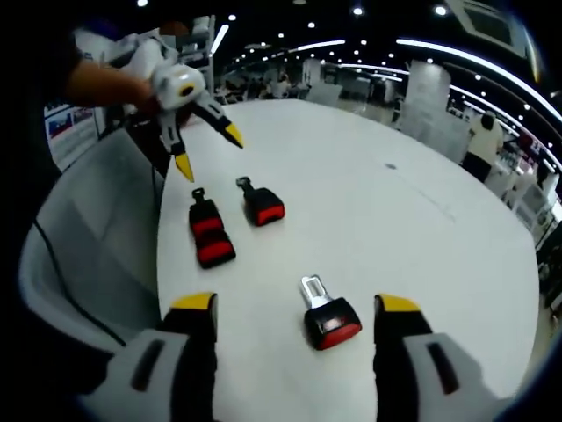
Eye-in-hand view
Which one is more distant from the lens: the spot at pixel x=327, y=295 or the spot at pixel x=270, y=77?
The spot at pixel x=270, y=77

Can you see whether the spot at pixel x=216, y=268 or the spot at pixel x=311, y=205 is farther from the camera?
The spot at pixel x=311, y=205

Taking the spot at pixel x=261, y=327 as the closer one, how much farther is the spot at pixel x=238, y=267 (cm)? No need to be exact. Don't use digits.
Six centimetres

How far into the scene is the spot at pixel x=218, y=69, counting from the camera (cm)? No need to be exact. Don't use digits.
Three hundred seventy-three centimetres

